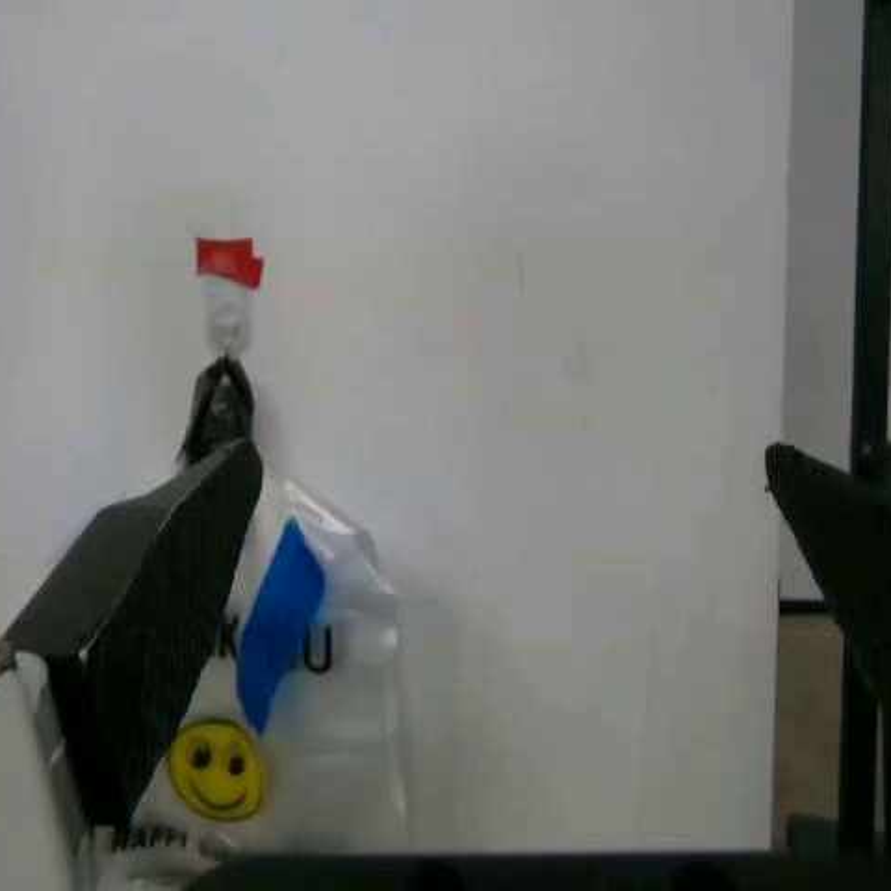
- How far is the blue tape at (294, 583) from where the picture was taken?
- 47.4 centimeters.
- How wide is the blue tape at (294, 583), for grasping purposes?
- 4.6 centimeters.
